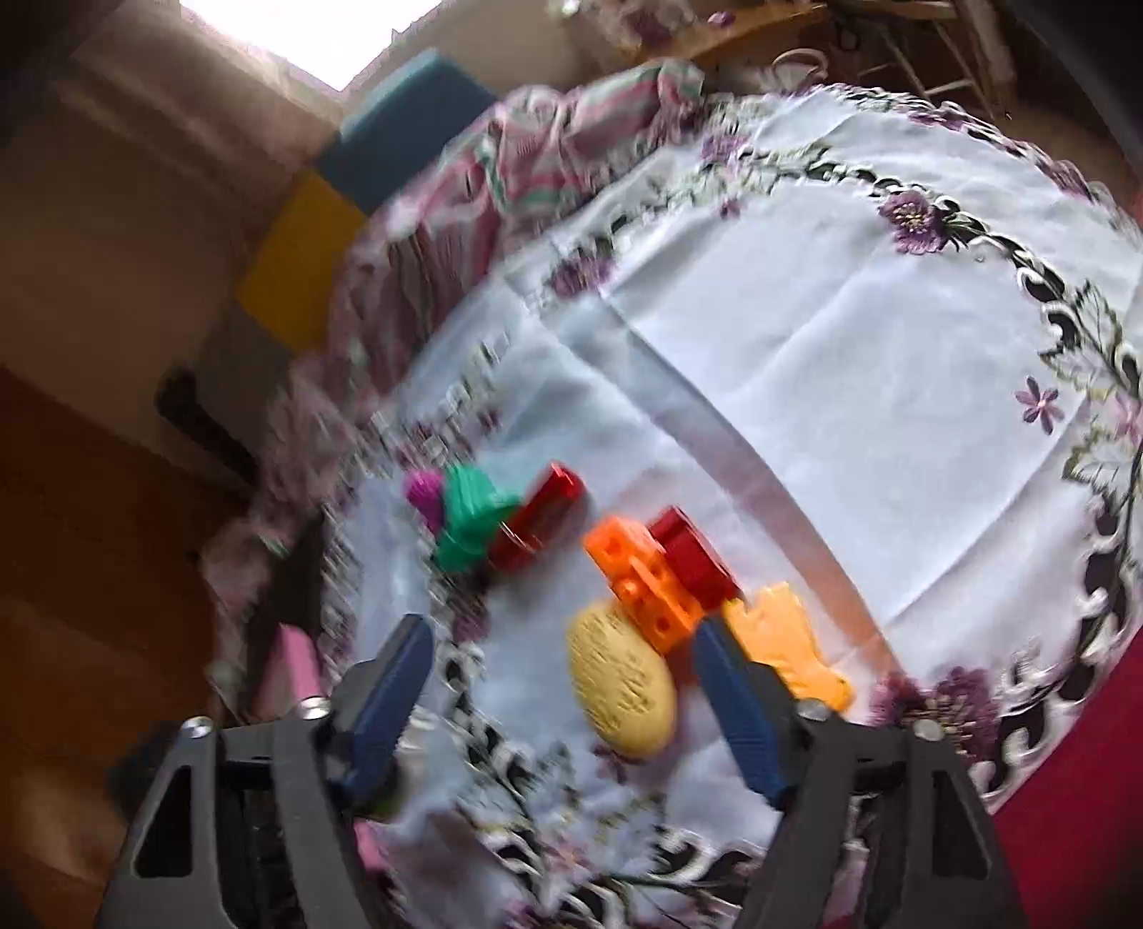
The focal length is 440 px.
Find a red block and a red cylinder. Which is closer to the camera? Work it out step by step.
Red block: at (690, 554), depth ≈ 17.1 cm
Red cylinder: at (540, 526), depth ≈ 25.5 cm
Comparison: 17.1 < 25.5
Answer: red block
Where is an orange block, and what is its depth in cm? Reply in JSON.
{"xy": [640, 579], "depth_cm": 17.7}
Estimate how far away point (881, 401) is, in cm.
16.2
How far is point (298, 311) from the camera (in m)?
0.829
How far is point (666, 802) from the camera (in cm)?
15.4
